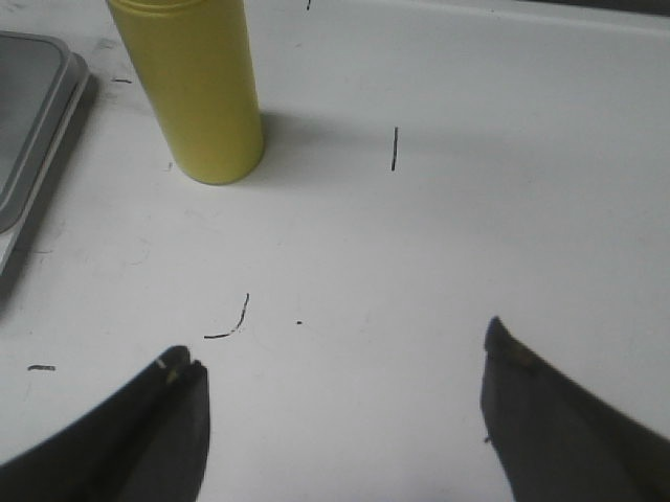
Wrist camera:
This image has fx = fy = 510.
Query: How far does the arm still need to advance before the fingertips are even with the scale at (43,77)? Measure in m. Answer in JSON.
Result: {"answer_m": 0.254}
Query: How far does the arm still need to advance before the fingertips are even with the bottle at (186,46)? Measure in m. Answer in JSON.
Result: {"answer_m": 0.159}
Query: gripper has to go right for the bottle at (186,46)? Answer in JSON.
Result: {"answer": false}
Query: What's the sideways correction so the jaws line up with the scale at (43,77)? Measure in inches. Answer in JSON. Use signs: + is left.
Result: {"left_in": 7.6}
